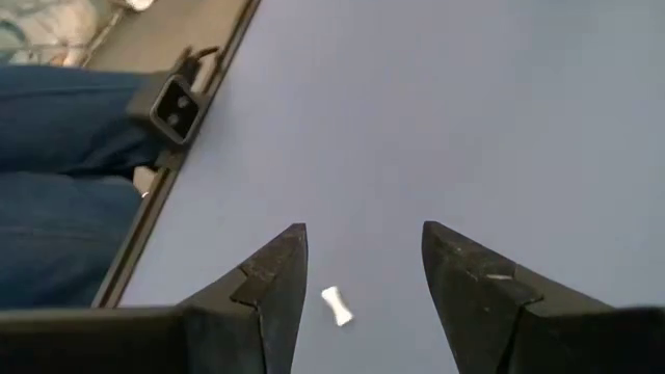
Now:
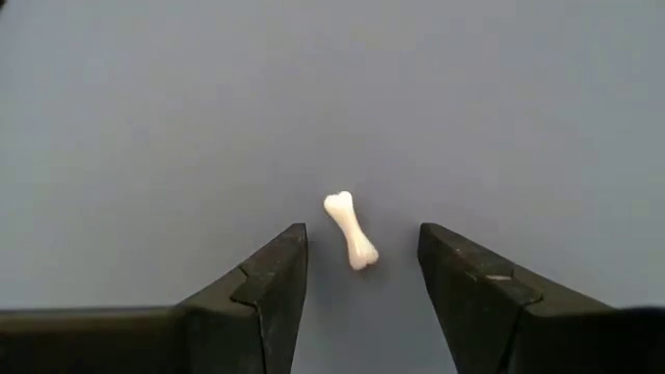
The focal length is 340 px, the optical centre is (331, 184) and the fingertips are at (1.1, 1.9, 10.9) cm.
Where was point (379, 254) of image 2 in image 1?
[352, 316]
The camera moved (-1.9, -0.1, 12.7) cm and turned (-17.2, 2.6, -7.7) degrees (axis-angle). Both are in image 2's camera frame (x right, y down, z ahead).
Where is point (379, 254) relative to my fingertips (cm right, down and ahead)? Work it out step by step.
Match in image 1: (352, 316)
Lens distortion: small
With the camera's turn undone = (352, 316) rotated by (17.2, -2.6, 7.7) degrees = (326, 209)
Disparity in x = 326 - 379 = -53 px
Pixels from centre = 326 - 331 = -5 px
Depth = (focal length × move right - pixels from centre × move ahead) / disparity = (340 × (-1.9) - (-5) × 12.7) / (-53) = (-646 - (-63.5)) / (-53) = -582.5 / (-53) = 11.0 cm
Right of the camera = (x - centre x) × depth / focal length = (379 - 331) × 11.0 / 340 = 1.6 cm
Down from the camera = (y - centre y) × depth / focal length = (254 - 184) × 11.0 / 340 = 2.3 cm
Offset = (right, down, depth) - fingertips = (1.6, 2.3, 11.0) - (1.1, 1.9, 10.9) = (0.5, 0.4, 0.1) cm
Would closing now pinch that exact spot? yes
